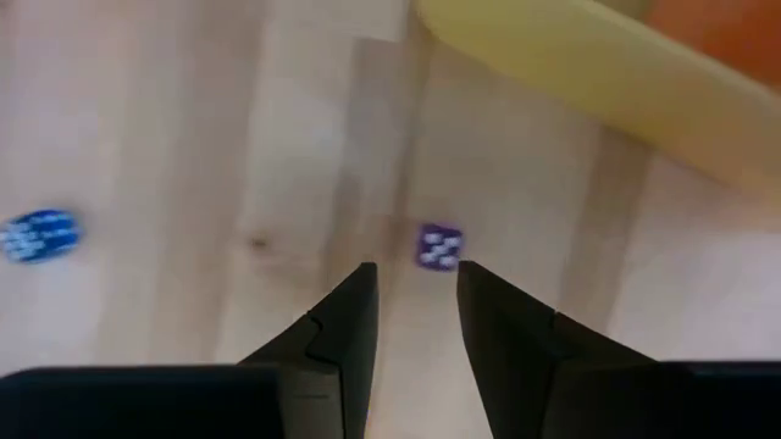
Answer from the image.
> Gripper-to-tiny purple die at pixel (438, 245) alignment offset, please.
0.6 centimetres right, 0.2 centimetres up.
